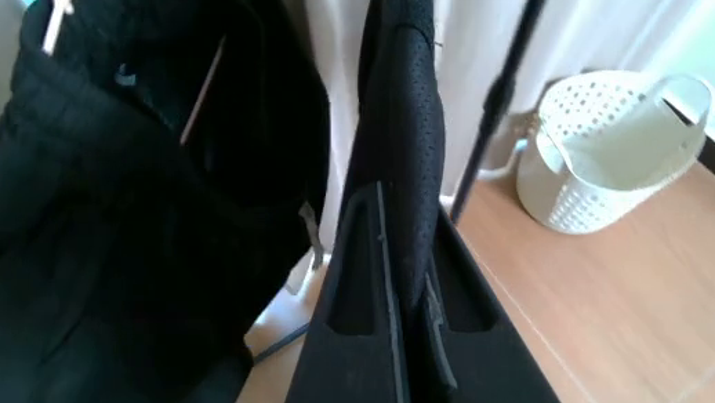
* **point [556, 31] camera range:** 889 mm
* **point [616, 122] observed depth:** 1279 mm
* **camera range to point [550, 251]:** 1274 mm
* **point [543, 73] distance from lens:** 1017 mm
